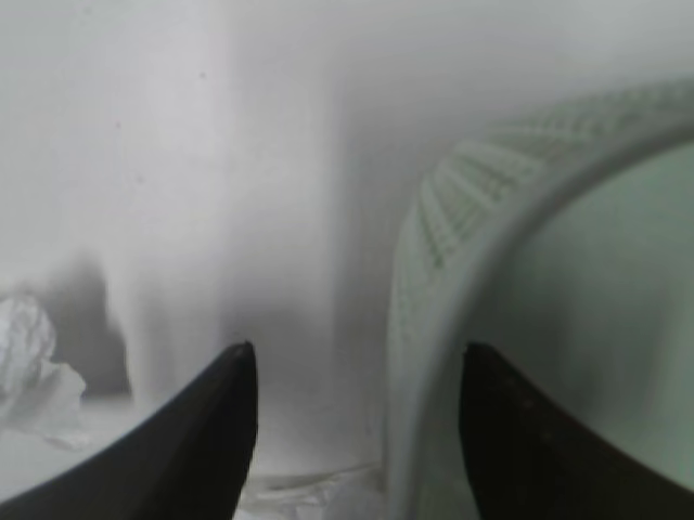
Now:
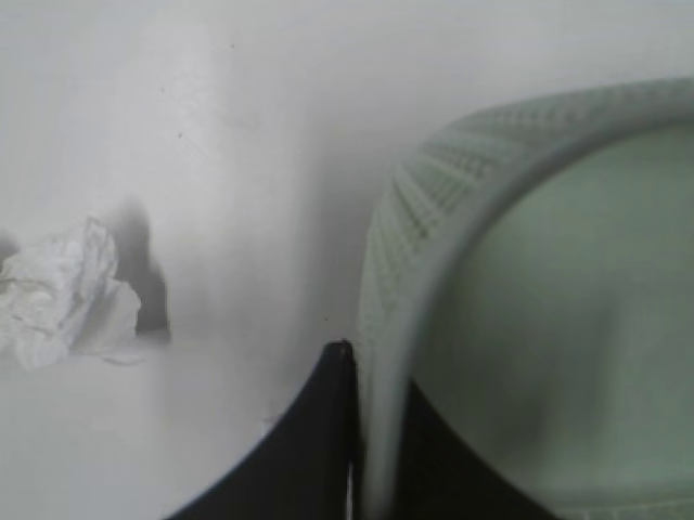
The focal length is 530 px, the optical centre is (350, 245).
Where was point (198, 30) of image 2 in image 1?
[163, 51]
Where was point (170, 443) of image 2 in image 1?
hidden
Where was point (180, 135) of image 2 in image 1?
[141, 179]
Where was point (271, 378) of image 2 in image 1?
hidden
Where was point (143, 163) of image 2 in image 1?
[96, 210]
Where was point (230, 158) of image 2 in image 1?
[201, 209]
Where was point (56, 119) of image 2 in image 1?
out of view
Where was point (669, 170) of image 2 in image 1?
out of view
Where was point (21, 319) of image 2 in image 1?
out of view
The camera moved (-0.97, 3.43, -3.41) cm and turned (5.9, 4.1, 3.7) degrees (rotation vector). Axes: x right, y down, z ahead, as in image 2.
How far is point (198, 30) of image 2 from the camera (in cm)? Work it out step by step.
Match in image 1: (163, 51)
Lens distortion: small
Corrected for the turn = (163, 51) rotated by (-5.9, -4.1, -3.7) degrees = (115, 120)
Parallax in y = 120 − 30 = 90 px
Pixels from centre = 120 − 245 = -125 px
Depth = (focal length × move down − pixels from centre × move ahead) ÷ parallax = (530 × 3.43 − (-125) × (-3.41)) ÷ 90 = (1817.9 − 426.25) ÷ 90 = 1391.65 ÷ 90 = 15.5 cm
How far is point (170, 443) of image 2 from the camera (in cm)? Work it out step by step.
Match in image 1: hidden, so can't triangulate
Depth by eye ≈ 17.7 cm
